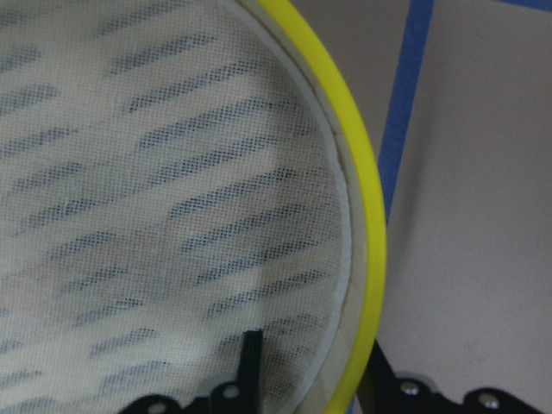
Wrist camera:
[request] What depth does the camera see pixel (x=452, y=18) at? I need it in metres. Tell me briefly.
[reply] From the lens, pixel (x=452, y=18) is about 0.168 metres away.
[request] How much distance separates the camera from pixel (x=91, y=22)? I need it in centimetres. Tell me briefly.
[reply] The camera is separated from pixel (x=91, y=22) by 14.0 centimetres.
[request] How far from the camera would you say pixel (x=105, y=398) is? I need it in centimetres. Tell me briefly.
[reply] The camera is separated from pixel (x=105, y=398) by 16.0 centimetres.
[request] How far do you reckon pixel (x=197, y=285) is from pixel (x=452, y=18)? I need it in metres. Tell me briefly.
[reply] The 3D distance between pixel (x=197, y=285) and pixel (x=452, y=18) comes to 0.153 metres.
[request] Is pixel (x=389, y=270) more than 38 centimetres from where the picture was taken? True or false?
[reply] False
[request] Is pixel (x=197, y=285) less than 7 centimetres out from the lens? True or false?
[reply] False
